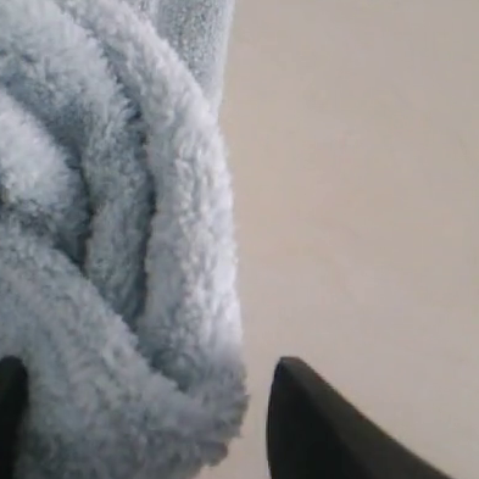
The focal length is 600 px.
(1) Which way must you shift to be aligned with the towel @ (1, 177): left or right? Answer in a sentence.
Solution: Relative to the gripper, the towel @ (1, 177) is on the left.
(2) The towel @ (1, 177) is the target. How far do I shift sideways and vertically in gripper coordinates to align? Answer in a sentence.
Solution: To center the towel @ (1, 177) on the tool axis, the gripper moves 2.9 cm to the left and 4.3 cm up.
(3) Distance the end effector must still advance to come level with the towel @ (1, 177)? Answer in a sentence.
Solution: Along the tool axis, the towel @ (1, 177) sits beyond the tool tip by 1.1 cm.
